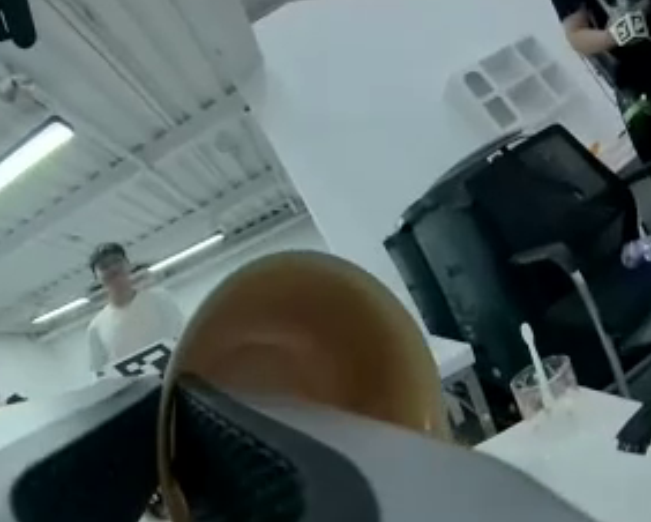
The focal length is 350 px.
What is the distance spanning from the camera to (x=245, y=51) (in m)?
1.950

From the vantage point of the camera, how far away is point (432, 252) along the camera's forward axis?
1744 mm

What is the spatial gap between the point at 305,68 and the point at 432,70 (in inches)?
42.86

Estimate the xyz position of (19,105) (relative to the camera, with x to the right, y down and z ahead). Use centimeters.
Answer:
(-185.1, -97.7, 145.8)

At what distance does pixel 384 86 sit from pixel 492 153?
1.700m

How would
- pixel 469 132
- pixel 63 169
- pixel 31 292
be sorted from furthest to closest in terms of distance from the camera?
pixel 31 292 → pixel 469 132 → pixel 63 169

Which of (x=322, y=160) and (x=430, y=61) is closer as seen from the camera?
(x=322, y=160)

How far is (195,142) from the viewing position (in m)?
2.573

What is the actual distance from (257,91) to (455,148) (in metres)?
1.590

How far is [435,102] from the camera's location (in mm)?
2825

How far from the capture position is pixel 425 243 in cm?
180.1

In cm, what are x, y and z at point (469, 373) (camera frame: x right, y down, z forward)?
(45.7, 34.4, 115.3)

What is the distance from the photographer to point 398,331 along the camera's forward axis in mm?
167

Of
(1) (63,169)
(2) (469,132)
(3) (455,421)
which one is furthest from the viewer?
(2) (469,132)

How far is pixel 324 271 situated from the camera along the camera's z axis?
0.147m

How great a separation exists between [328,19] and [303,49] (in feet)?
1.520

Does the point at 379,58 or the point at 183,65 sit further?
the point at 379,58

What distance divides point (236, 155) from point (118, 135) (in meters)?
1.421

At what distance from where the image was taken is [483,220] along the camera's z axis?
4.528 feet

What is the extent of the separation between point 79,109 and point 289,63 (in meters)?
1.891

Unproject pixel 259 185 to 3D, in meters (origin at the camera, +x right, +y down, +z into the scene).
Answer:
(-0.751, -0.893, 4.110)

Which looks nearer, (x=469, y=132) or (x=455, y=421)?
(x=455, y=421)

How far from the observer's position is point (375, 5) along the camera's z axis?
3.030 m
